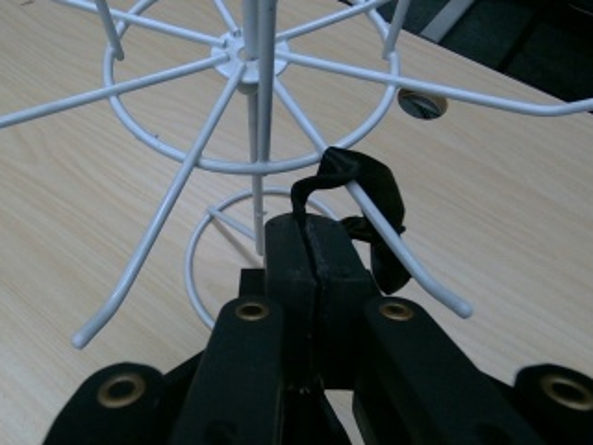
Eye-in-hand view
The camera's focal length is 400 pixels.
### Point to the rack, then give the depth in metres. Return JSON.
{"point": [249, 63], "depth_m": 0.138}

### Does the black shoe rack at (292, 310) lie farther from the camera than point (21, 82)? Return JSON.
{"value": null}

